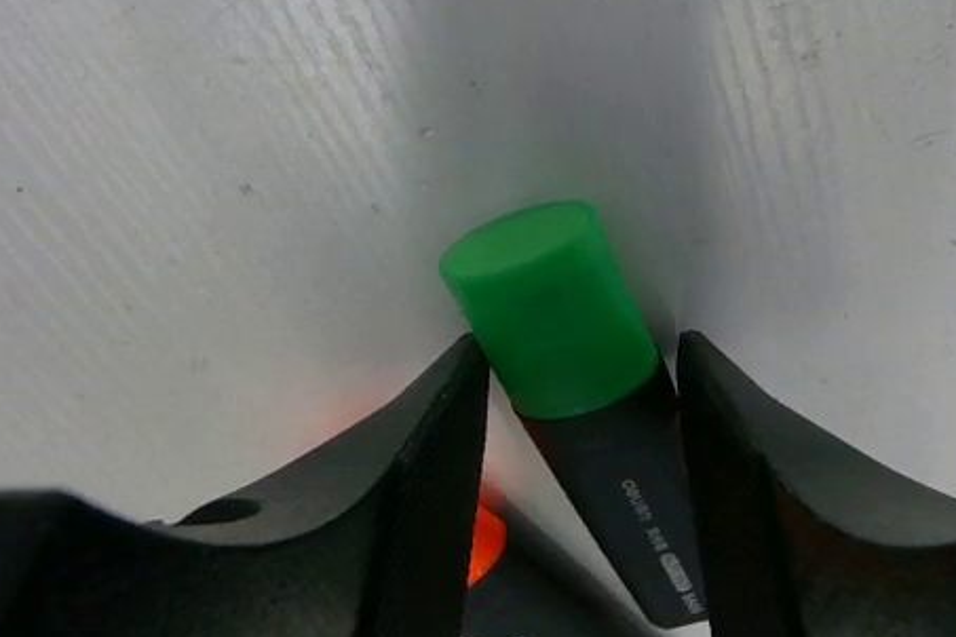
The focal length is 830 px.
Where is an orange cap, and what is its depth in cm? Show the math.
Pixel: (492, 534)
Endpoints: (484, 576), (493, 514)
Size in pixels = sqrt((493 - 484)^2 + (576 - 514)^2) = 63 px
Real size ≈ 1.1 cm
Distance = focal length * real size / size in pixels = 830 * 1.1 / 63 = 14.5 cm
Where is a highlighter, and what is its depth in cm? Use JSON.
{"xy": [534, 277], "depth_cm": 12.4}
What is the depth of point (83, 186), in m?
0.130
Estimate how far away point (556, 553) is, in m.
0.176
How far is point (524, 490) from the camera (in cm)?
16.8
